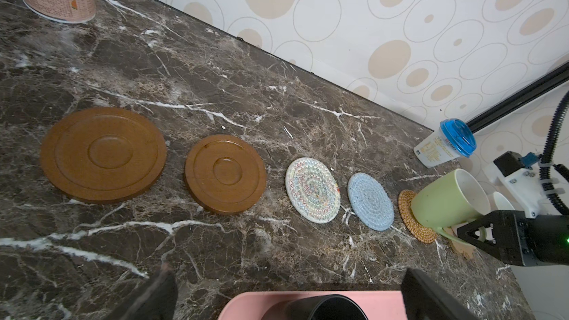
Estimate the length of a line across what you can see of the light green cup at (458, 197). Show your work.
Real size ≈ 11.7 cm
Endpoints: (434, 230), (473, 177)
Size in pixels = √((473 − 434)² + (230 − 177)²) = 66 px
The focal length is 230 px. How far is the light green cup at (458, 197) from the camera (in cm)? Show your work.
Distance = focal length × real size ÷ size in pixels = 230 × 11.7 ÷ 66 = 40.8 cm
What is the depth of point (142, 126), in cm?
28.0
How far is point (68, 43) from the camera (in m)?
0.30
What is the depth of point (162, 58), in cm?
35.9
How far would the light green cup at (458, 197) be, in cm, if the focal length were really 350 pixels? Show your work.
Distance = focal length × real size ÷ size in pixels = 350 × 11.7 ÷ 66 = 62.0 cm
